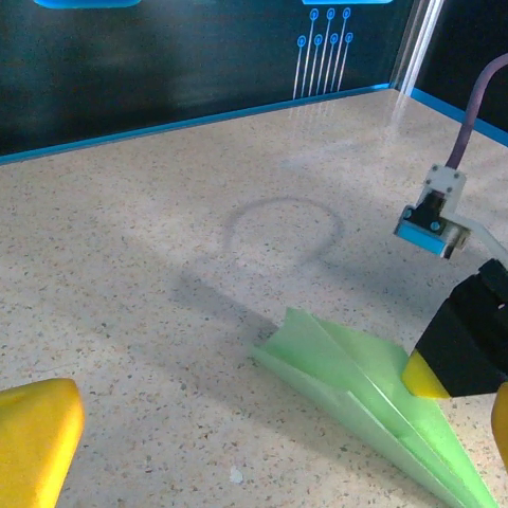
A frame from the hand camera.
Input: How far sideways must you move the gripper to be aligned with the paper at (346,369)?
Output: right 42 millimeters
Input: How far should the end effector advance along its axis to be level with the paper at (346,369)?
Output: 151 millimeters
